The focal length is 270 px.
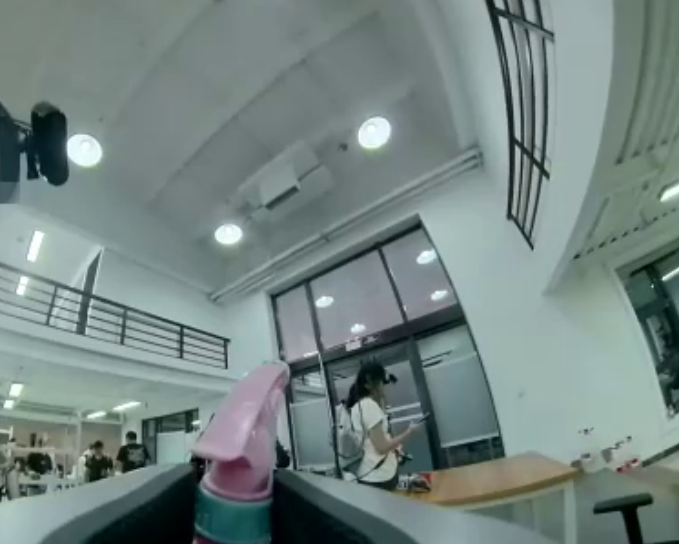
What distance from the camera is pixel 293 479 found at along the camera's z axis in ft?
0.265

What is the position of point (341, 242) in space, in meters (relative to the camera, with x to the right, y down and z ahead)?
(0.040, -0.535, 5.286)

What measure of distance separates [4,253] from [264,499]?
20.218ft

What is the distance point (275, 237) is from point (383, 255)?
2009 millimetres

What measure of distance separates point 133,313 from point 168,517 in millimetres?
4909

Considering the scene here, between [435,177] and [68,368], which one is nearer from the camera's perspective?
[68,368]

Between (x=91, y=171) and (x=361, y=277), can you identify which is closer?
(x=91, y=171)

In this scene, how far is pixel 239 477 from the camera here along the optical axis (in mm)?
76

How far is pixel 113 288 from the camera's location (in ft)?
11.709

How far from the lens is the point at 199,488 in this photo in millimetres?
71

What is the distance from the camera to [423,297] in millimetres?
4627

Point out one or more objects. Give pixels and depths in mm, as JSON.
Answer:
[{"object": "teal collar", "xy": [232, 519], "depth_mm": 68}]

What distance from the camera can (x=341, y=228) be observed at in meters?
5.196

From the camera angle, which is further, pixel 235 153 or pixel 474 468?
pixel 235 153

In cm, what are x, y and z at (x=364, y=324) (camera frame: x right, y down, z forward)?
(45.3, 88.1, 479.9)

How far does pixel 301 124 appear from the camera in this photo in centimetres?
401.4

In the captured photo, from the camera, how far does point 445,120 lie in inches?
176.41

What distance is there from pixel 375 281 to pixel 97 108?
199.16 inches
